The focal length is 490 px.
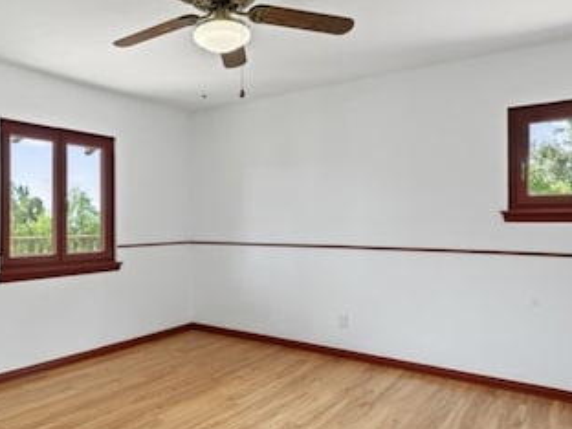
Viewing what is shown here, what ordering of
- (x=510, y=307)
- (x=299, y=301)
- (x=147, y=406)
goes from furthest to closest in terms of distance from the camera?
(x=299, y=301), (x=510, y=307), (x=147, y=406)

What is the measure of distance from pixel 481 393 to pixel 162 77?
337cm

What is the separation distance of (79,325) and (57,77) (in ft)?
6.97

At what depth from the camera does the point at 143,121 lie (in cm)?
476

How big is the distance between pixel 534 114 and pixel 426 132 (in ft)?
2.26

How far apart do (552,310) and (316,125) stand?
228 cm

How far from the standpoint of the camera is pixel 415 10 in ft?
10.2

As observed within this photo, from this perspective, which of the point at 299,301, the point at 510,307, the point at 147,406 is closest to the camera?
the point at 147,406

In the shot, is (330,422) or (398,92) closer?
(330,422)

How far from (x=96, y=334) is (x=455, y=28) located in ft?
11.7

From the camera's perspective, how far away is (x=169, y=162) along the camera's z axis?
5100 mm

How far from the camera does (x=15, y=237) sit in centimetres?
350

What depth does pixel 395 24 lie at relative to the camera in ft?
10.8

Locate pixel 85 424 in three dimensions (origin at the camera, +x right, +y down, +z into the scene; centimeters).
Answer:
(-120, 126, 271)

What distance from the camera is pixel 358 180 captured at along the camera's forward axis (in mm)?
4536

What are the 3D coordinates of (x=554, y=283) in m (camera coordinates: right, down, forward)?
(1.74, 0.47, 3.85)

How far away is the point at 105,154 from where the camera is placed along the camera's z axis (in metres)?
4.37

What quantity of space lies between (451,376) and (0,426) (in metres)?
3.26

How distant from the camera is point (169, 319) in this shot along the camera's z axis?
5.03 meters

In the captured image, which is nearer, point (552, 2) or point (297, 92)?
point (552, 2)

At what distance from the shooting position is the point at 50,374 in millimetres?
3520

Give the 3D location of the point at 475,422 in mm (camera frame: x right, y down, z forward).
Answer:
(1082, 1252, 3271)
